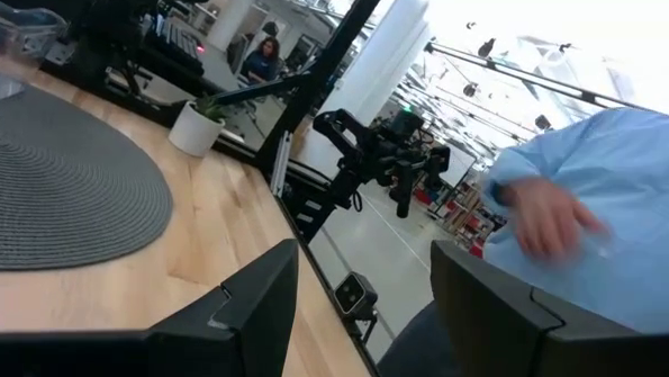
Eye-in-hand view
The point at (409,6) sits 3.2 meters from the camera.
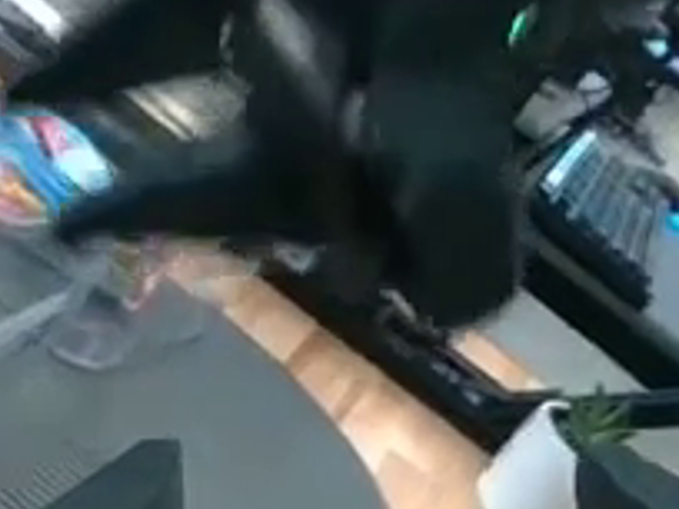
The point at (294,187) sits 0.3 meters from the camera.
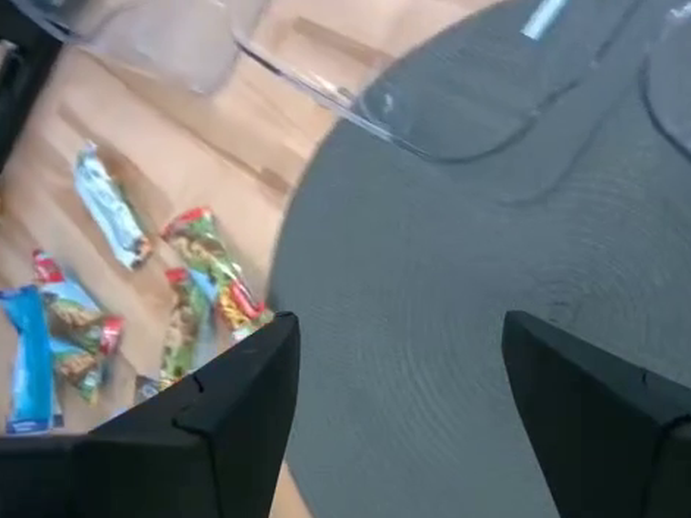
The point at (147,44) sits 0.5 meters from the camera.
